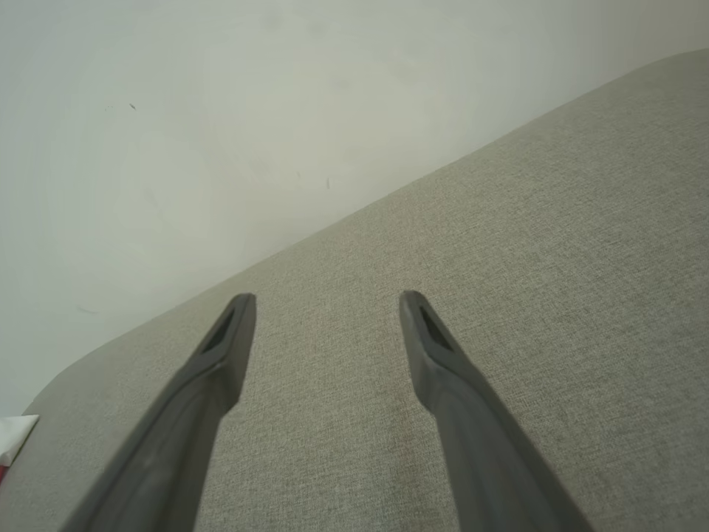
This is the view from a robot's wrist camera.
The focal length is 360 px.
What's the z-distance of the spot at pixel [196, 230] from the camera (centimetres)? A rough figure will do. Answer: The camera is 58 cm from the spot at pixel [196, 230].
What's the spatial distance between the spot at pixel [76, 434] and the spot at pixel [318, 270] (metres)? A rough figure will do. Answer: Just about 0.30 m.
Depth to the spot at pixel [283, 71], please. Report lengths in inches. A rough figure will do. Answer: The depth is 18 in.
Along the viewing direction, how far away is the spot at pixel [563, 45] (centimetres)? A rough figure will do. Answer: About 44 cm.
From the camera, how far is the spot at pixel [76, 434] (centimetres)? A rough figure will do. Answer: The depth is 34 cm.
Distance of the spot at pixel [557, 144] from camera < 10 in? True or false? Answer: false
